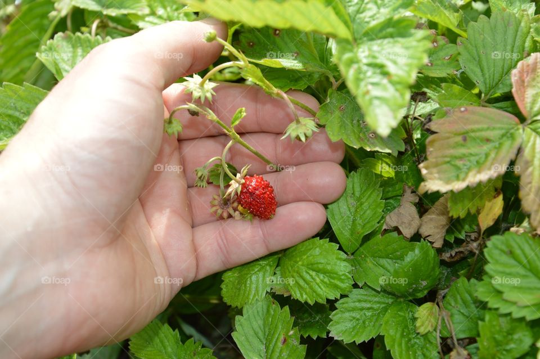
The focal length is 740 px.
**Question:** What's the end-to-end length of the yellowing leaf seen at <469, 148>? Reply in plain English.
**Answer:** I'd say 41 mm.

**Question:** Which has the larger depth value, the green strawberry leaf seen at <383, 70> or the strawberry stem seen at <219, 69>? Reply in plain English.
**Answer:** The strawberry stem, I'd say.

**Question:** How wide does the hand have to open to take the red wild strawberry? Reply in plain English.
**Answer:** Maybe 14 mm.

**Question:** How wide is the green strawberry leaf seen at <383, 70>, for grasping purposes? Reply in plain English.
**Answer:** It's about 35 mm across.

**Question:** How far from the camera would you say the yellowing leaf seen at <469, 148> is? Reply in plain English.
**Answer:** Around 255 mm.

